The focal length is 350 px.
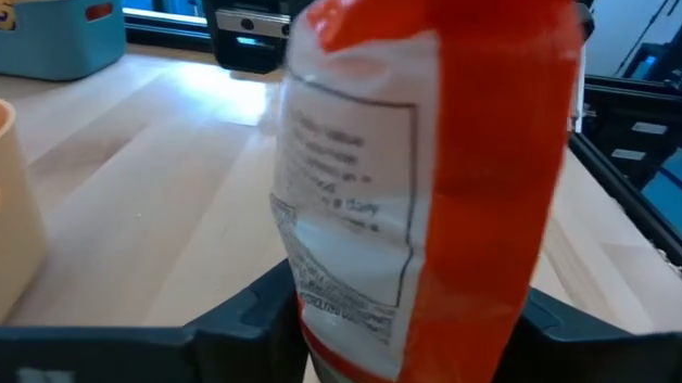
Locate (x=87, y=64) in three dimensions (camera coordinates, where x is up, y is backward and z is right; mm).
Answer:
(136, -377, -272)

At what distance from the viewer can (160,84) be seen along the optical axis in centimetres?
39.5

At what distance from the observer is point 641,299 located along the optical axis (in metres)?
0.213

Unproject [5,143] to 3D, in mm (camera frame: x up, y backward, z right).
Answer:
(20, -145, -138)

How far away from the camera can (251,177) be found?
10.75 inches

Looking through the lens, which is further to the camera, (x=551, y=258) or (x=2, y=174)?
(x=551, y=258)

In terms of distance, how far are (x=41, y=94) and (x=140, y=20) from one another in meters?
0.190

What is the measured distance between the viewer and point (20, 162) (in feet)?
0.510

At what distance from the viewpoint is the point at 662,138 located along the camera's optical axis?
0.495 meters

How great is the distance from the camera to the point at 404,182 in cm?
5.0

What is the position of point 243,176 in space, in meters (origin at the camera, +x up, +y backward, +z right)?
(0.012, -0.273, -0.075)

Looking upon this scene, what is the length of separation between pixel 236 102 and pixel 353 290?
35.6 centimetres

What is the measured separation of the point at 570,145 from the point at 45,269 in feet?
1.525

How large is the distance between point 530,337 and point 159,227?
0.218 metres

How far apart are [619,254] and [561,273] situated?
0.058 m

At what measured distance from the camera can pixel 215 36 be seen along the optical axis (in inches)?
7.40

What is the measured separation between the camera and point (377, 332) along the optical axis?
0.202 ft

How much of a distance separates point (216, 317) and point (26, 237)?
6.25 inches

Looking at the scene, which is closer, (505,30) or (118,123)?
(505,30)

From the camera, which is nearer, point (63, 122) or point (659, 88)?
point (63, 122)

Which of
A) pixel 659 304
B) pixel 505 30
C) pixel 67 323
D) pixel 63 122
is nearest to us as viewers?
pixel 505 30

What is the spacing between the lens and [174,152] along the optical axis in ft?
0.950

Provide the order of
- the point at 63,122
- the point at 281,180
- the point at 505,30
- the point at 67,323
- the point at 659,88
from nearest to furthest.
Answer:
the point at 505,30, the point at 281,180, the point at 67,323, the point at 63,122, the point at 659,88
